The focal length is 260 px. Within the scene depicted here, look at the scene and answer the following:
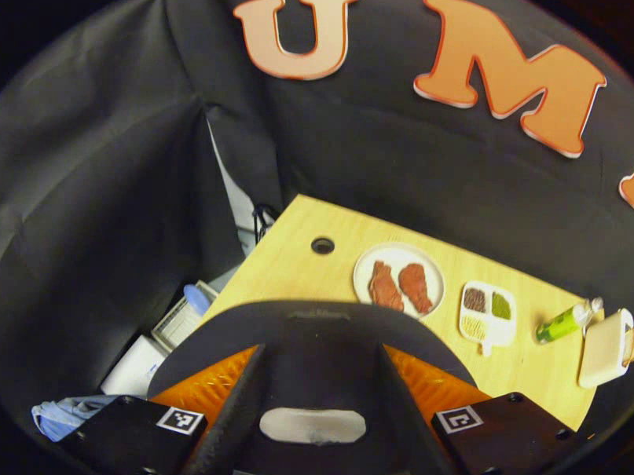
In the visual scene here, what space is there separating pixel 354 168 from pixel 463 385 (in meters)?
0.55

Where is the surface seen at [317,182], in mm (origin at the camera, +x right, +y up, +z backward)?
(0, 171, -672)

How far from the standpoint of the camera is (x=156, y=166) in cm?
63.8

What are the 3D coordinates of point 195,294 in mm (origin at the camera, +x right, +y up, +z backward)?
(-548, -282, -1007)

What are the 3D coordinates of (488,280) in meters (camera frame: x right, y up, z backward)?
(0.405, -0.110, -0.486)

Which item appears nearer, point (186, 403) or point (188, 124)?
point (186, 403)

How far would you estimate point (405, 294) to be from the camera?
48.0 centimetres

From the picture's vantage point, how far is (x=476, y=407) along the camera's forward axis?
5.6 centimetres

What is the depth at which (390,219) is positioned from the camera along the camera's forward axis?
63.0 cm

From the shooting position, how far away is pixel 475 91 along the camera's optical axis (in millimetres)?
284

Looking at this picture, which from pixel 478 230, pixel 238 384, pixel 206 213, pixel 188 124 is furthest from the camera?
pixel 206 213

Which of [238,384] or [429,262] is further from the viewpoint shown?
[429,262]

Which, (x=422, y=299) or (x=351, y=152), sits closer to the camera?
(x=422, y=299)

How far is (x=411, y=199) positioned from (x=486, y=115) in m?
0.28

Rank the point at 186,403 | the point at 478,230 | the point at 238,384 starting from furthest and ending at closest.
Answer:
the point at 478,230 > the point at 238,384 > the point at 186,403

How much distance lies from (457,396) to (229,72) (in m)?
0.82

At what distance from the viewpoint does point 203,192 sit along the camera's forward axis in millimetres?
953

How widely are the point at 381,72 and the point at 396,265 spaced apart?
0.45m

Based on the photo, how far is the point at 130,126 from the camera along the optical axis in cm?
47.4

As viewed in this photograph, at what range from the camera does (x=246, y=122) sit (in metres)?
0.69

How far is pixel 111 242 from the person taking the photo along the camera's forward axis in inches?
22.11

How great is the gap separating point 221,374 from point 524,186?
54.6 centimetres

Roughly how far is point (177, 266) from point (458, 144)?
1.06 meters
